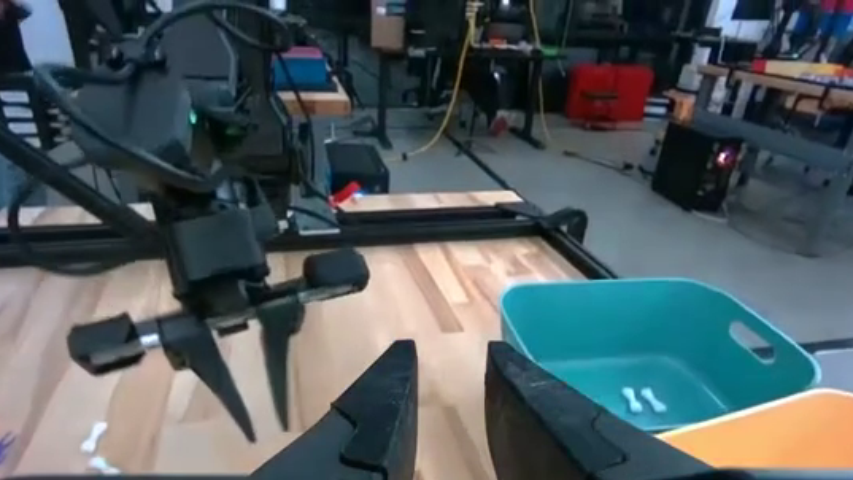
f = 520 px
Input: how far is the white bone @ [99, 429] off the gripper centerline, left or right? I need it in inches. No need to be exact. Reply in plain English.
Output: Close to 9 inches left.
Input: The white bone @ [99, 429]: does the gripper go up or down in its camera picture to point straight at it? Reply in plain English.
Output: In the picture, down.
